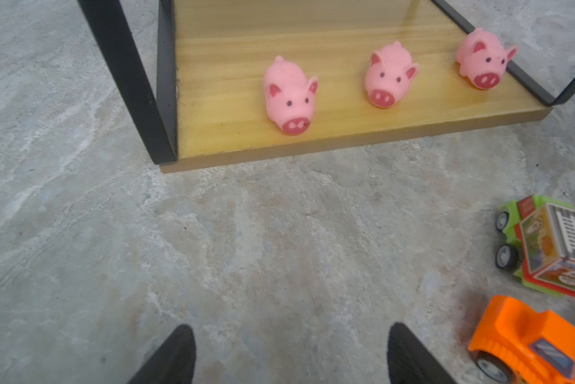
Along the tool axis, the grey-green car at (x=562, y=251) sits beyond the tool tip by 4 centimetres.
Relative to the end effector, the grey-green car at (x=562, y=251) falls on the right.
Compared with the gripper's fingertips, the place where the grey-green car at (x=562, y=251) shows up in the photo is higher.
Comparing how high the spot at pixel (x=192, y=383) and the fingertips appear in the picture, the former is lower.
